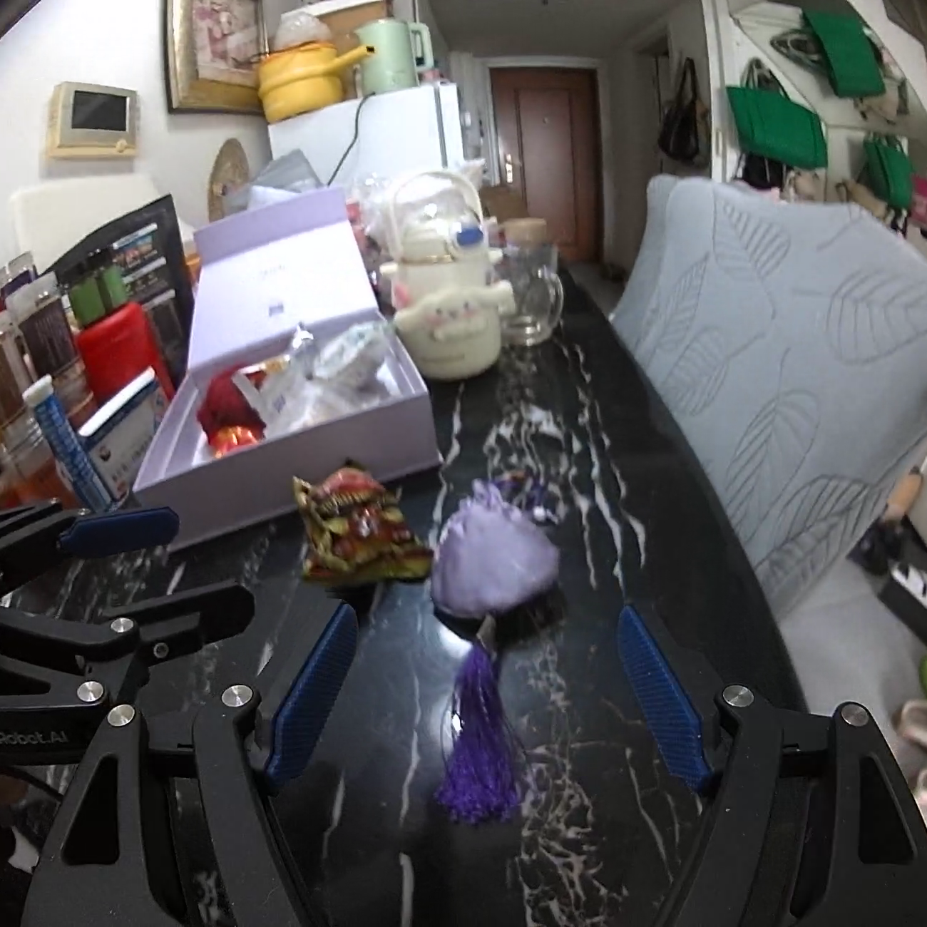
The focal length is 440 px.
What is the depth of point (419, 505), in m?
0.280
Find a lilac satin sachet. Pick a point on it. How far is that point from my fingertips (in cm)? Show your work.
Where the fingertips would meet: pixel (491, 608), depth ≈ 12.9 cm
Lilac satin sachet: pixel (495, 558), depth ≈ 20.0 cm
Ahead = object depth − fingertip depth = 20.0 − 12.9 = 7.1 cm
Right of the fingertips ≈ 0.2 cm
Down from the fingertips ≈ -0.4 cm
Distance = √(ahead² + right² + down²) = √(7.1² + 0.2² + (-0.4)²) = 7.1 cm
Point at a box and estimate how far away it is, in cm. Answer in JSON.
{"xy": [281, 265], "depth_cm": 46.0}
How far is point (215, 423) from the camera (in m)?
0.328
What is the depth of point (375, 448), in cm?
28.5
